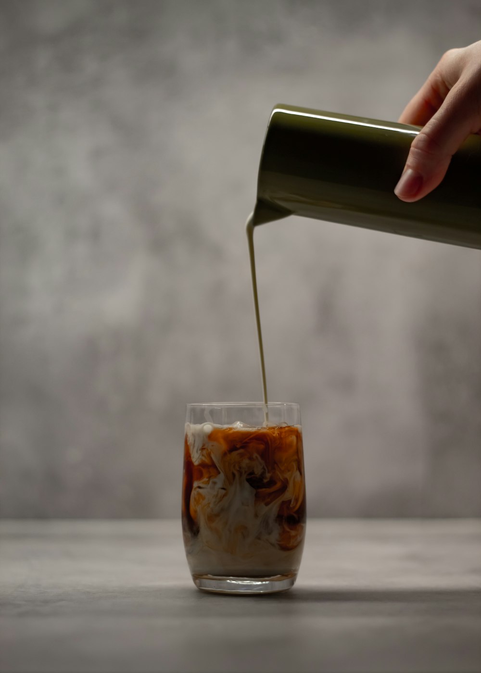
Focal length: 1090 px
The z-distance from the camera to the glass rim at [242, 405] is 62.1 cm.
The glass rim at [242, 405] and the clear glass tumbler at [244, 496] are 5.3 cm apart.
The distance between the lens and the clear glass tumbler at [244, 496] is 60.2 cm.
A straight line from pixel [238, 578] to pixel [432, 167] would be 25.4 cm long.
From the viewpoint of this photo, pixel [432, 167] is 61.2 cm away.
From the viewpoint of this photo, pixel [238, 578] is 60.9 cm away.
The depth of pixel [467, 130] is 62.7 cm.
A string stretched from pixel [289, 158] to pixel [467, 130] would measure 10.4 cm.
